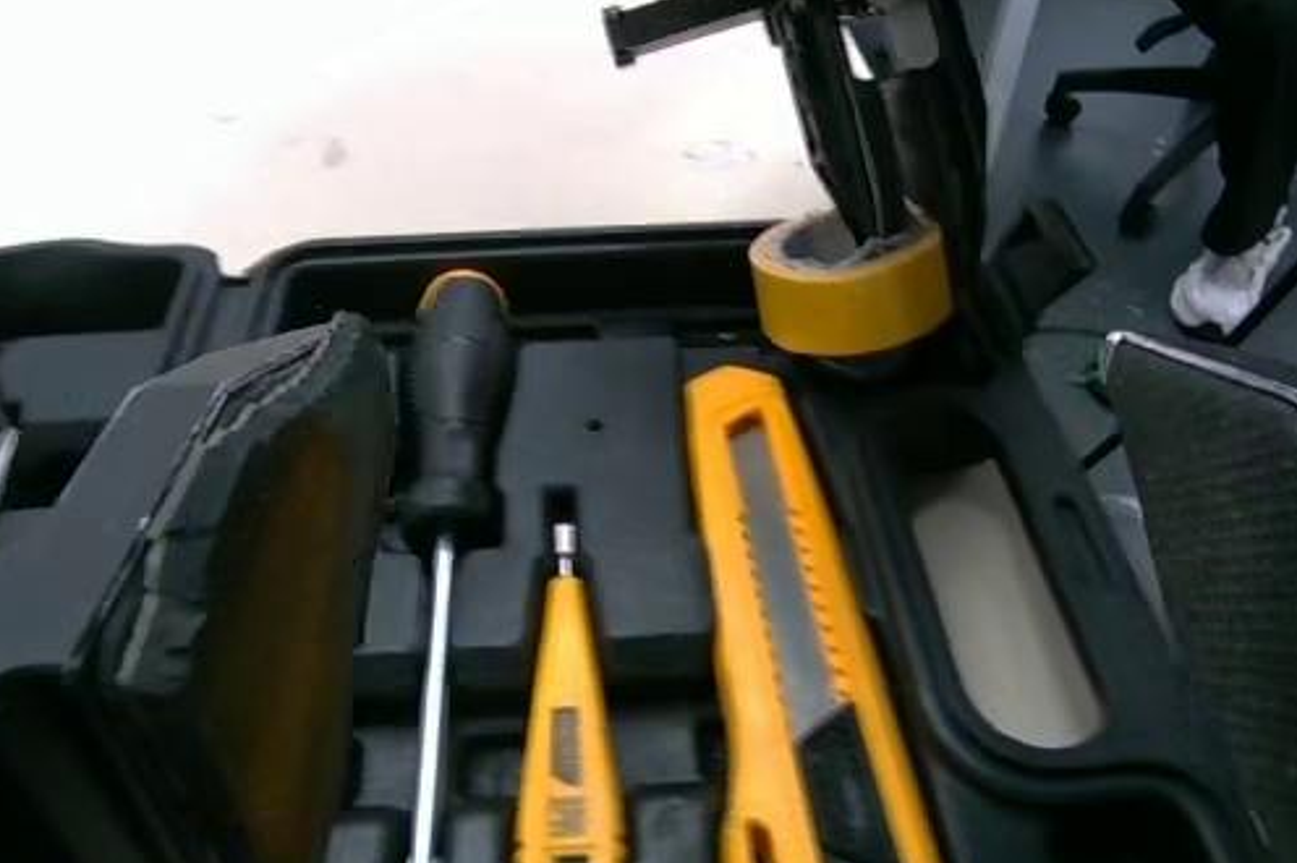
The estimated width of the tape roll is 4.3 cm.
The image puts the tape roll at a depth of 22.9 cm.
